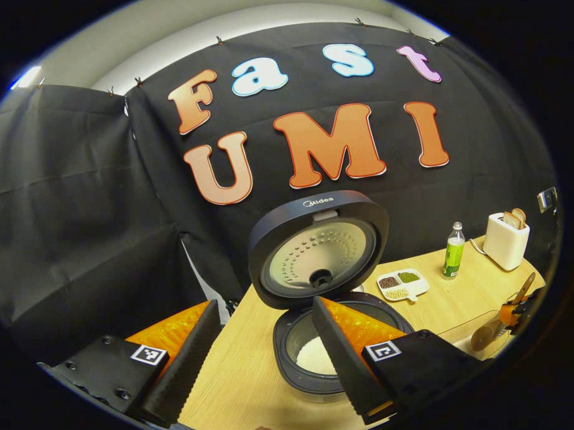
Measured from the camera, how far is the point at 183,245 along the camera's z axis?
3.131 feet

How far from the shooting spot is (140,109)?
737mm

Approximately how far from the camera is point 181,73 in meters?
0.667

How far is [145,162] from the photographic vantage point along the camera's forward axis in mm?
799

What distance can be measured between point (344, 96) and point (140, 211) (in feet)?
3.304

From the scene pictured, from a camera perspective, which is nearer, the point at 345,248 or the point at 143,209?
the point at 345,248

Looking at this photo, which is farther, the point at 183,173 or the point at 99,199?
the point at 183,173

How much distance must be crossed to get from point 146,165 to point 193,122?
36.4cm

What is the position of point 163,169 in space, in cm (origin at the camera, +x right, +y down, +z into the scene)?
(-60.5, -26.0, 82.4)

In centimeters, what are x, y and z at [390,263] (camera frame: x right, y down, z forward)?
(41.3, 20.9, 69.0)

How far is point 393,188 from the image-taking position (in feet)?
2.124

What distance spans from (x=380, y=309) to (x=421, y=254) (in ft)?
1.727

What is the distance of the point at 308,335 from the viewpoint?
346mm

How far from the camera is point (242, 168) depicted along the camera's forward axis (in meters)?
0.743

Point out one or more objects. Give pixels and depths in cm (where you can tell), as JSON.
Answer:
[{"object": "rice cooker", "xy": [288, 343], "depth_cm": 28.6}, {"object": "spoon", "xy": [486, 334]}]

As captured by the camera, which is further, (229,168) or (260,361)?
(229,168)

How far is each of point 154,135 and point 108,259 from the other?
2.396 ft

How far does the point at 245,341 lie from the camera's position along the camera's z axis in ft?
1.496
